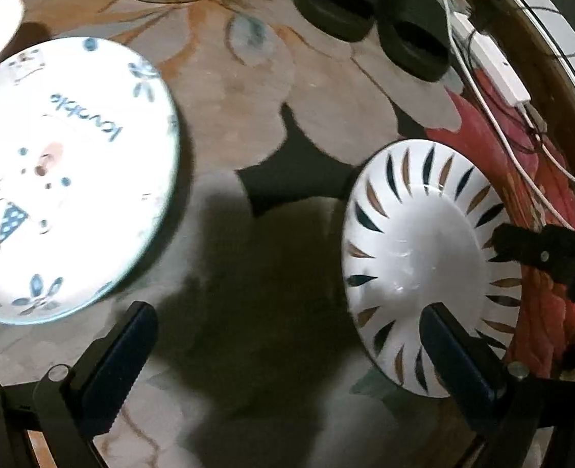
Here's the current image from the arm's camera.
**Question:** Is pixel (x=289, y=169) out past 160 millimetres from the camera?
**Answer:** yes

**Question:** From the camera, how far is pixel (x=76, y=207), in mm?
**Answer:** Pixel (x=76, y=207) sits about 158 millimetres away.

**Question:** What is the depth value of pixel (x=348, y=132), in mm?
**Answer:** Somewhere near 245 millimetres.

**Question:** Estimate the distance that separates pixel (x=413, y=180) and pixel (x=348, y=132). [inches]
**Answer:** They're about 2.6 inches apart.

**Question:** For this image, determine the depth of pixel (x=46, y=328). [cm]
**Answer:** About 14.2 centimetres from the camera.

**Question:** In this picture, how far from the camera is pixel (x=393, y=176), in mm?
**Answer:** It's roughly 232 millimetres from the lens.

